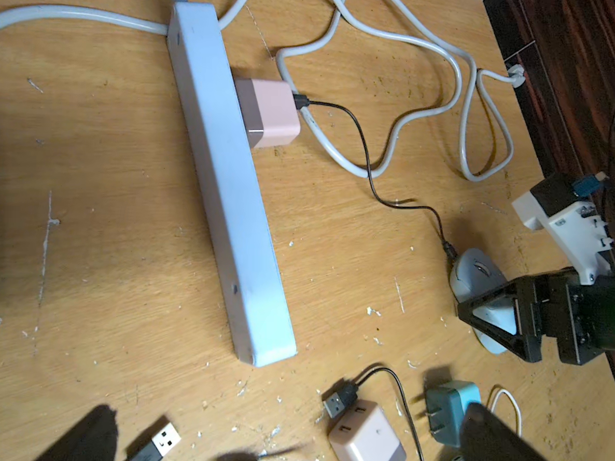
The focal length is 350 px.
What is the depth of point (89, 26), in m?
0.236
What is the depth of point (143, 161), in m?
0.234
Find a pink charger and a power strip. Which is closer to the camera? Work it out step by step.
Pink charger: pixel (266, 102), depth ≈ 24.3 cm
Power strip: pixel (256, 307), depth ≈ 20.4 cm
Depths: 20.4 < 24.3
Answer: power strip
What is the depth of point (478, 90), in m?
0.505
